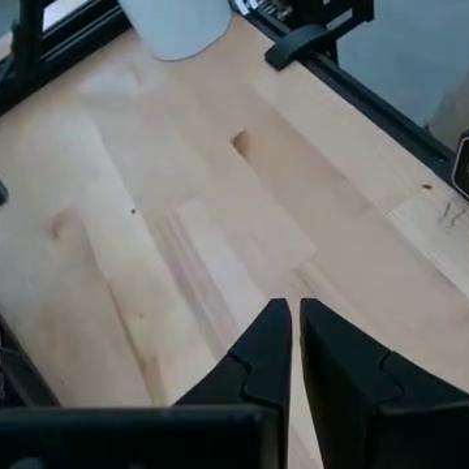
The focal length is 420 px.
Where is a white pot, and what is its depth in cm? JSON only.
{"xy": [179, 25], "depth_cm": 39.0}
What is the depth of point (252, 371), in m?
0.067
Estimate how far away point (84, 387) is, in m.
0.278
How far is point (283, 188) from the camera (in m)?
0.306
